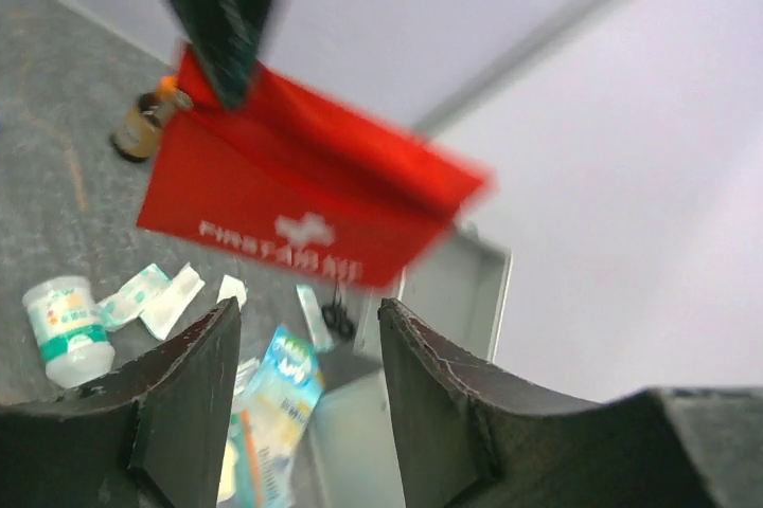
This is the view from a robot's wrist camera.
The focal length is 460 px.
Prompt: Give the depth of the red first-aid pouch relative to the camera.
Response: 26.5 cm.

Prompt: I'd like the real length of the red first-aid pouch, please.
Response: 17.3 cm.

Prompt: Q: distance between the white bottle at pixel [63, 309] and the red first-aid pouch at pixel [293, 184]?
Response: 19.1 cm.

